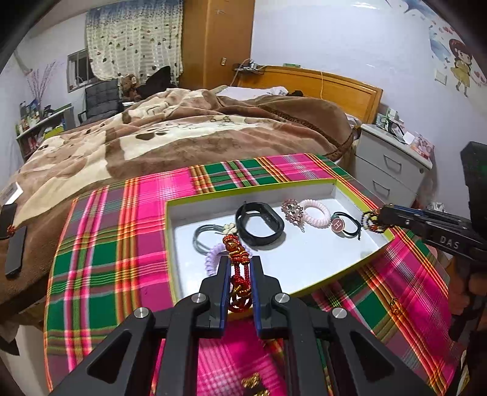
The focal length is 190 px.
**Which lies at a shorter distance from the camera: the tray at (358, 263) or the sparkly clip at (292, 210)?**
tray

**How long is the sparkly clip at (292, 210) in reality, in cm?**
4.4

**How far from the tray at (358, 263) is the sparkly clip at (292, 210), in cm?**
12.2

